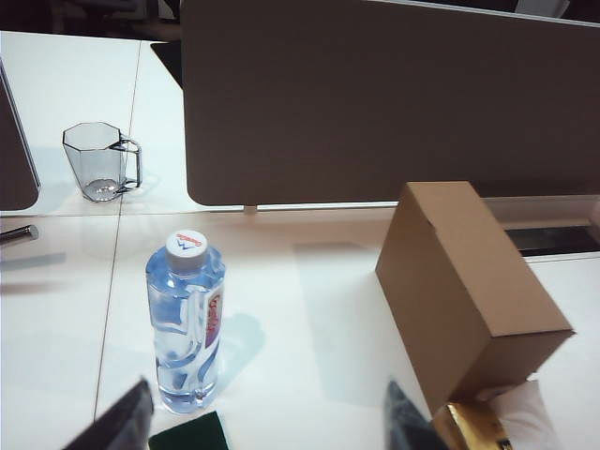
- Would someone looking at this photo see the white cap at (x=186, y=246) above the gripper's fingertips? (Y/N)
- Y
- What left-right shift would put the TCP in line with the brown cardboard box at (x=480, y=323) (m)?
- Right 0.17 m
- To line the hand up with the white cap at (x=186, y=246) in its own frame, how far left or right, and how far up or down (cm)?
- Left 9 cm, down 9 cm
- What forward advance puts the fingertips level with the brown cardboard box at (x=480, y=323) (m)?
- Roughly 0.25 m
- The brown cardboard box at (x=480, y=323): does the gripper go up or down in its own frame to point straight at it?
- Down
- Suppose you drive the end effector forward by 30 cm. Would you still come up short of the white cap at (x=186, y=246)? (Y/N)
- N
